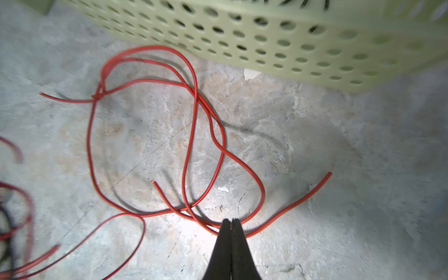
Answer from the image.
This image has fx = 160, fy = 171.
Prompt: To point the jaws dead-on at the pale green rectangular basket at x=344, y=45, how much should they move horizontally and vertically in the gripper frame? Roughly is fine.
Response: right: 7 centimeters and up: 9 centimeters

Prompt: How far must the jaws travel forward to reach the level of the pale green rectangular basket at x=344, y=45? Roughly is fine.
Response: 5 centimeters

